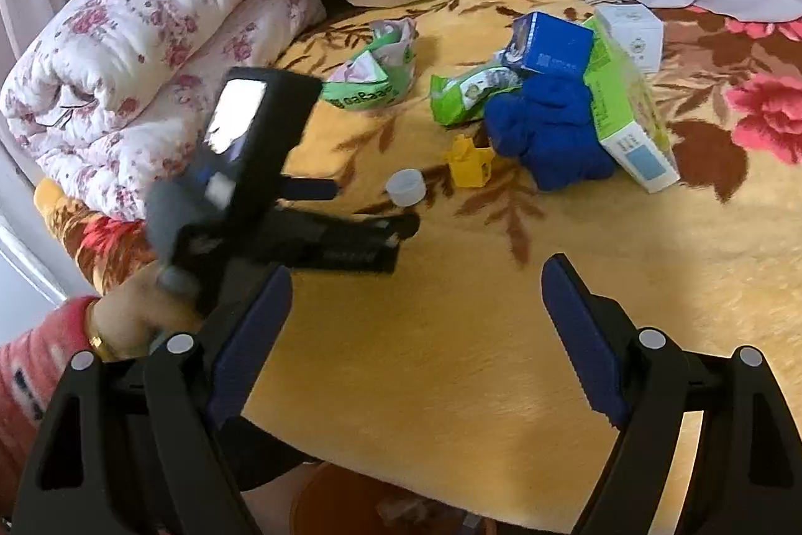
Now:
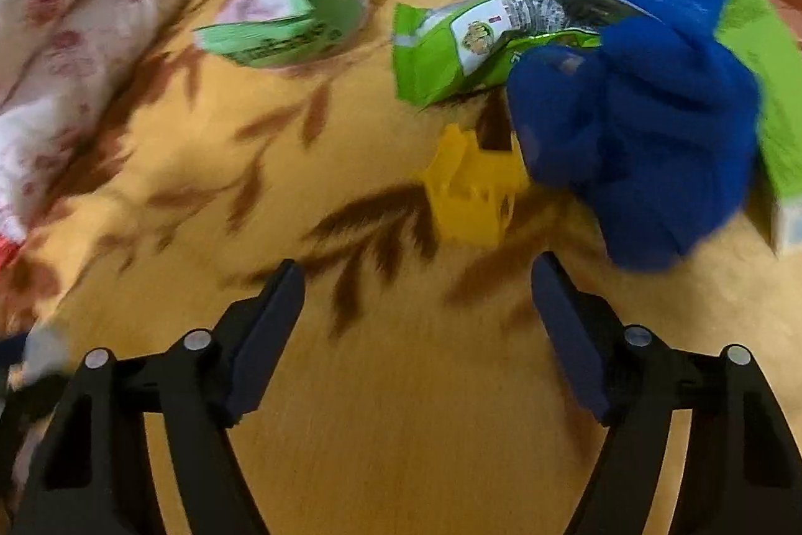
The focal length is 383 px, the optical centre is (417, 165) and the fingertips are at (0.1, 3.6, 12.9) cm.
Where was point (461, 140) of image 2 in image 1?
[465, 142]
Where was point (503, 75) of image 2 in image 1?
[485, 109]
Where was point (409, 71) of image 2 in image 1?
[439, 110]
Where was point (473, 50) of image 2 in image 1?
[470, 97]
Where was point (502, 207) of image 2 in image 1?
[483, 168]
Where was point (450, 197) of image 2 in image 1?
[459, 164]
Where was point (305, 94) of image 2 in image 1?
[380, 125]
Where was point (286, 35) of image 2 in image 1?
[371, 90]
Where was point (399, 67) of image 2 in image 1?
[434, 109]
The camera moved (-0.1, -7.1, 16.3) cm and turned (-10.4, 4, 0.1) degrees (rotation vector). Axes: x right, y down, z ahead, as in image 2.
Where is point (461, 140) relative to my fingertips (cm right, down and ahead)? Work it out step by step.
Same point in image 1: (465, 142)
Lens distortion: small
Corrected for the turn = (465, 142) rotated by (10.4, -4, -0.1) degrees = (439, 71)
Shift in y = 71 - 140 = -69 px
Pixels from centre = 71 - 165 = -94 px
Depth = (focal length * move down - pixels from centre * move ahead) / shift = (383 * (-7.1) - (-94) * 16.3) / (-69) = (-2719.3 - (-1532.2)) / (-69) = -1187.1 / (-69) = 17.2 cm
Right of the camera = (x - centre x) * depth / focal length = (461 - 417) * 17.2 / 383 = 2.0 cm
Down from the camera = (y - centre y) * depth / focal length = (140 - 165) * 17.2 / 383 = -1.1 cm
From the fingertips = (right, down, depth) - fingertips = (2.0, -1.1, 17.2) - (0.1, 3.6, 12.9) = (1.9, -4.7, 4.3) cm
Between the fingers? no
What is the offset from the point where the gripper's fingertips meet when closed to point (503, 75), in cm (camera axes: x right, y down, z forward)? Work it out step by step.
Same point in image 1: (485, 109)
Lens distortion: small
Corrected for the turn = (485, 109) rotated by (10.4, -4, -0.1) degrees = (460, 36)
Shift in x = 460 - 503 = -43 px
Pixels from centre = 460 - 417 = 43 px
Depth = (focal length * move right - pixels from centre * move ahead) / shift = (383 * (-0.1) - 43 * 16.3) / (-43) = (-38.3 - 700.9) / (-43) = -739.2 / (-43) = 17.2 cm
Right of the camera ~ 4.0 cm
Down from the camera ~ -4.2 cm
From the fingertips = (right, down, depth) - fingertips = (4.0, -4.2, 17.2) - (0.1, 3.6, 12.9) = (3.9, -7.8, 4.3) cm
Between the fingers? no
